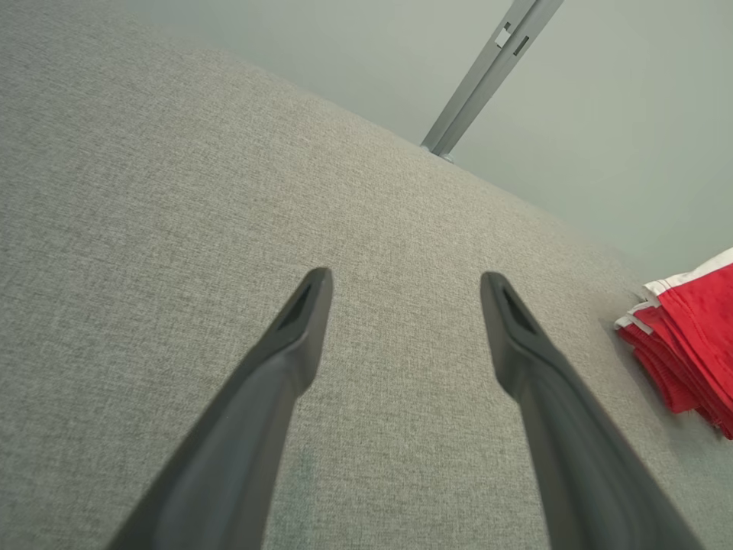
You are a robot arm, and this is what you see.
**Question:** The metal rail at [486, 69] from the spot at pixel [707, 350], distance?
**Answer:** 549 mm

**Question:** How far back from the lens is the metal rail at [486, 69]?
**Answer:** 627 mm

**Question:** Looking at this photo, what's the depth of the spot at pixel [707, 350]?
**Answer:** 285 mm

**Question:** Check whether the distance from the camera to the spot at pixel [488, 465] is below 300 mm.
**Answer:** yes

